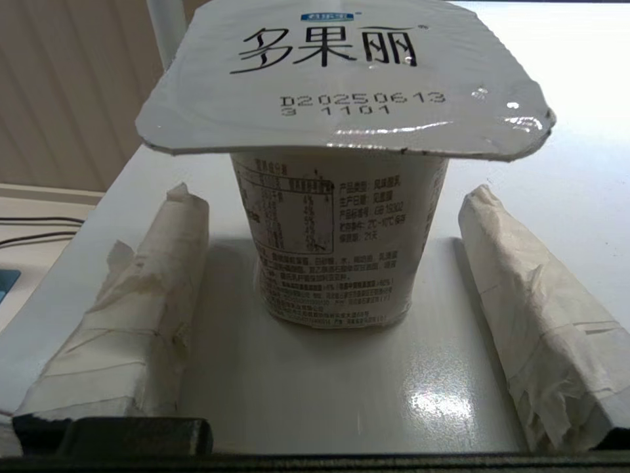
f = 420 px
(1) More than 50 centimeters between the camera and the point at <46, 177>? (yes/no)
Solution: Yes.
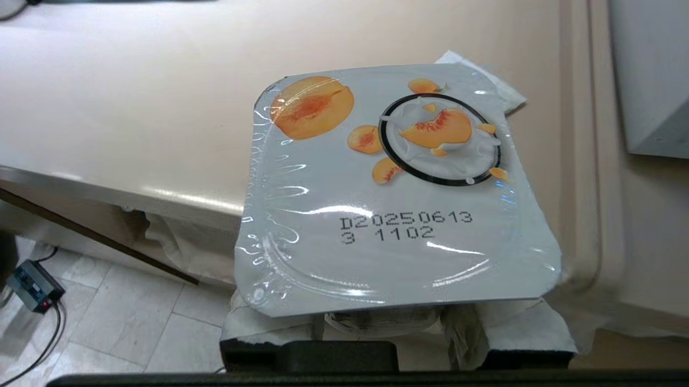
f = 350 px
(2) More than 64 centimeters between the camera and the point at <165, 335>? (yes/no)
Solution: Yes.
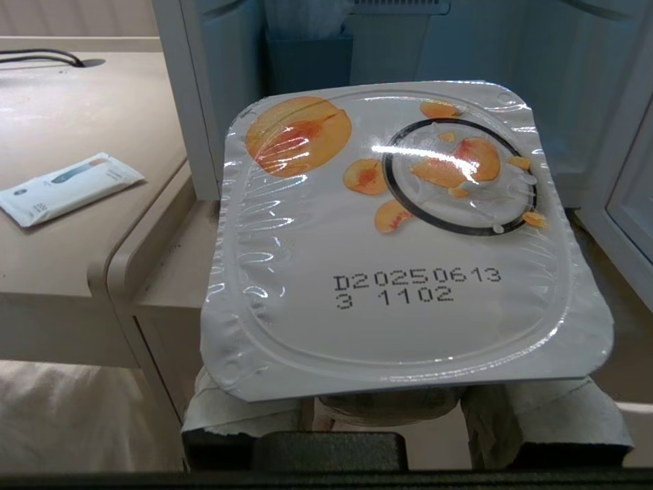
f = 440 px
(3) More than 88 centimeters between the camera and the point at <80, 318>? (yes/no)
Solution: No.
